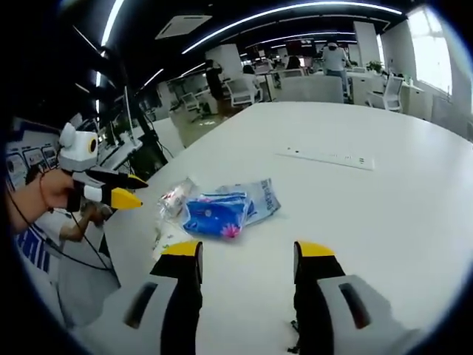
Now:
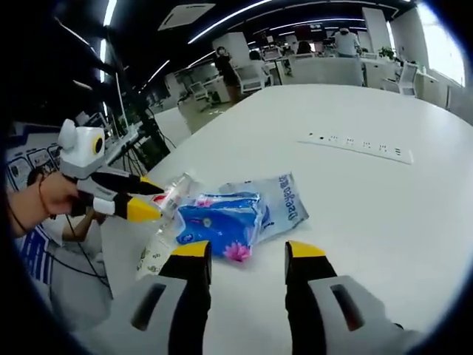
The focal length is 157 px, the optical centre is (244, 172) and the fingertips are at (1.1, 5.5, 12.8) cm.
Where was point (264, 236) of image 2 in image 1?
[249, 222]
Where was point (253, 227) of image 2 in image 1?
[242, 213]
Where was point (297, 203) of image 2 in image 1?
[273, 198]
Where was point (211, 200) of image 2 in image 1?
[209, 198]
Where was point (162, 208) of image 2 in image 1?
[171, 204]
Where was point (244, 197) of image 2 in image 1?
[235, 195]
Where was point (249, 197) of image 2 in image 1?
[239, 195]
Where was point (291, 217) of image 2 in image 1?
[269, 207]
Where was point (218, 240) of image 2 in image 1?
[216, 224]
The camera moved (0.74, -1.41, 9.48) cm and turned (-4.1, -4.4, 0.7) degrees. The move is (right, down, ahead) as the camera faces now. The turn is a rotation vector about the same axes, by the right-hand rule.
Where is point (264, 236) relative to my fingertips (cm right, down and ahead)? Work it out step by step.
Same point in image 1: (249, 222)
Lens distortion: too large to triangulate
Depth ~ 20.1 cm
Right of the camera ~ 2.7 cm
Down from the camera ~ 8.9 cm
Offset = (right, down, depth) - fingertips = (2.7, 8.9, 20.1) - (1.1, 5.5, 12.8) = (1.6, 3.4, 7.3) cm
Between the fingers? no
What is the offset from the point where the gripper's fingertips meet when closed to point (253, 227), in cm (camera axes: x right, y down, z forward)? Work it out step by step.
Same point in image 1: (242, 213)
Lens distortion: small
Corrected for the turn = (242, 213) rotated by (4.1, 4.4, -0.7) degrees = (254, 201)
Shift in y = 201 - 227 = -26 px
Pixels from centre = 201 - 172 = 29 px
Depth = (focal length * move down - pixels from centre * move ahead) / shift = (157 * (-1.41) - 29 * 9.48) / (-26) = (-221.37 - 274.92) / (-26) = -496.29 / (-26) = 19.1 cm
Right of the camera ~ 1.1 cm
Down from the camera ~ 7.0 cm
Offset = (right, down, depth) - fingertips = (1.1, 7.0, 19.1) - (1.1, 5.5, 12.8) = (0.0, 1.5, 6.3) cm
Between the fingers? no
